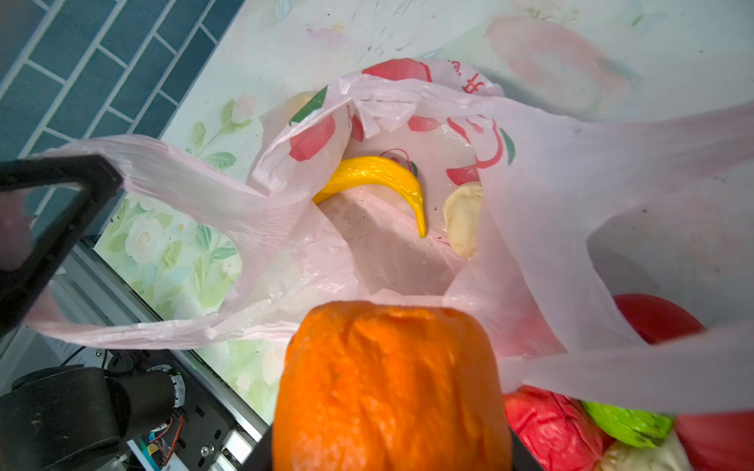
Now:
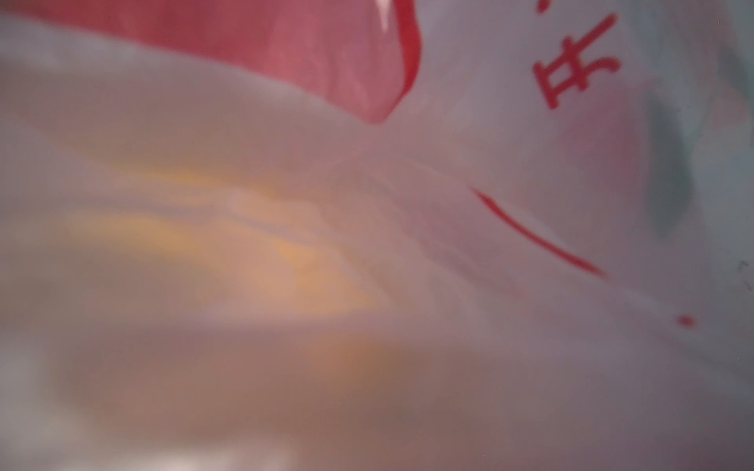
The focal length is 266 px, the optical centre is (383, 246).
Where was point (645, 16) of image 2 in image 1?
[549, 59]
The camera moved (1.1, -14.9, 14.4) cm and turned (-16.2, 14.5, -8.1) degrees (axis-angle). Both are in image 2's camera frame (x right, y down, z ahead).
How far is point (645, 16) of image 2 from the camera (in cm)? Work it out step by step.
Same point in image 1: (549, 59)
Lens distortion: small, but non-square pixels can throw off triangulation
Estimated depth ≈ 14.1 cm
